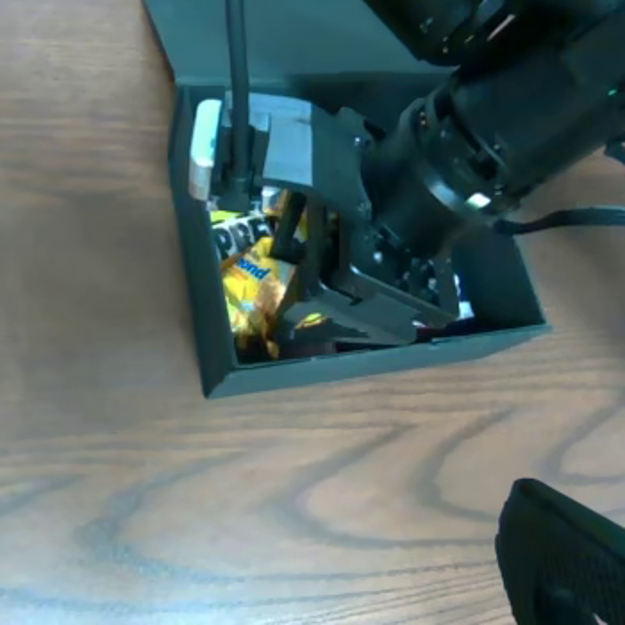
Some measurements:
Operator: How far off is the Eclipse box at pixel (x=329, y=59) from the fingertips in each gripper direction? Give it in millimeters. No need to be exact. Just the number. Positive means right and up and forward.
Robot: 67, 49, 353
